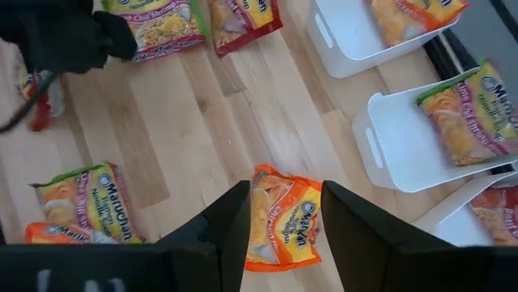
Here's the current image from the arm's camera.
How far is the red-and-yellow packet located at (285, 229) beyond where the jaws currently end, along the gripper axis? Roughly 19.4 cm
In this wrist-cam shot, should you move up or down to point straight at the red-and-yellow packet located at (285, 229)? Down
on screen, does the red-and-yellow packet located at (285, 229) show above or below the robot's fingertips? Below
